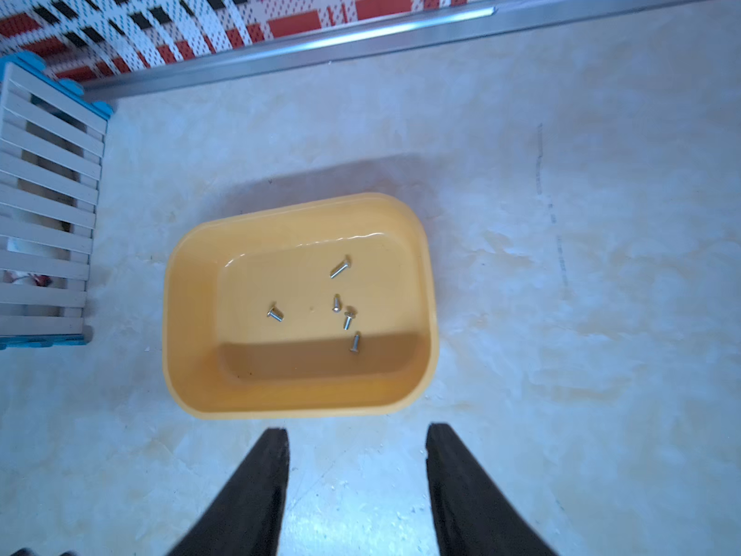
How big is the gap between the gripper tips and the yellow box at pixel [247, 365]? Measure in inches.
Roughly 10.5 in.
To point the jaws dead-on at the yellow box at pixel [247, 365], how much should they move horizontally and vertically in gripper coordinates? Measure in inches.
Left by 4.5 in and down by 5.6 in.
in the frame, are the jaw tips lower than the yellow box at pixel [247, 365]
Yes.
